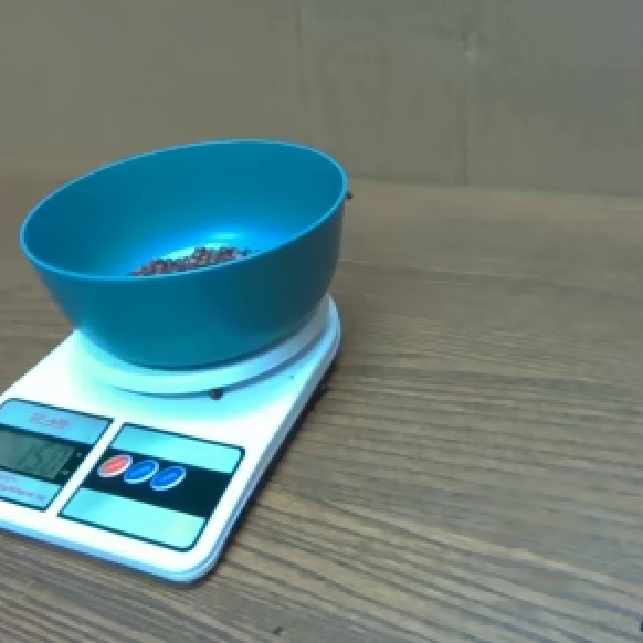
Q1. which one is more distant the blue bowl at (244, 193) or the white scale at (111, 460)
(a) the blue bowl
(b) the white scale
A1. a

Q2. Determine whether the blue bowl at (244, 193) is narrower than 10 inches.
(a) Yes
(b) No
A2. a

